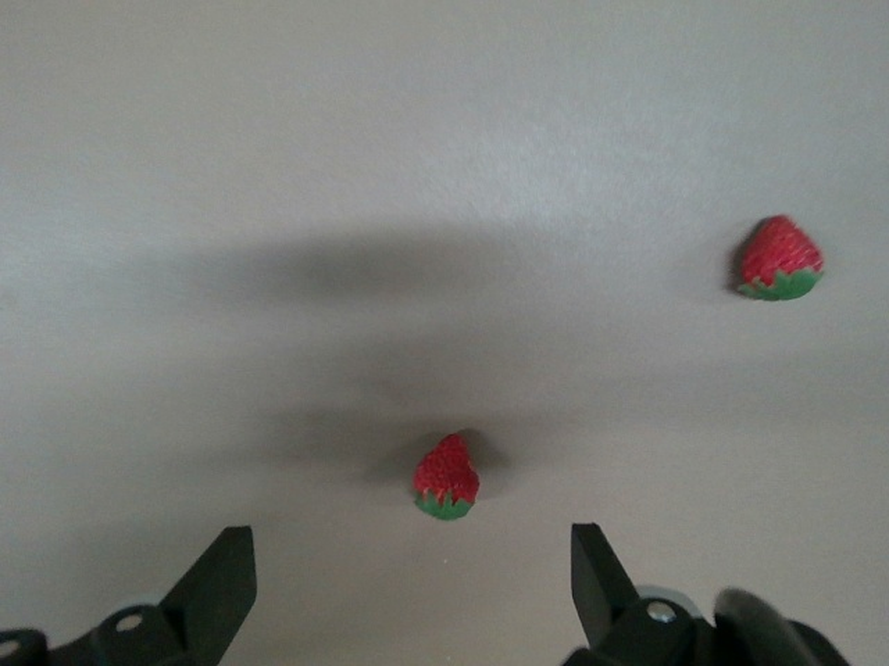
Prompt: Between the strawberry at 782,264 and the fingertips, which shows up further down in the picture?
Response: the fingertips

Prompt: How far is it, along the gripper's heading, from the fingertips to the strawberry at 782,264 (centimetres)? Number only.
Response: 7.5

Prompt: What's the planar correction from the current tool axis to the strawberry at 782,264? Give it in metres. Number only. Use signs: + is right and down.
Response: 0.156, -0.082

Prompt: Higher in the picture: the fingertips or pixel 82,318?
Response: pixel 82,318

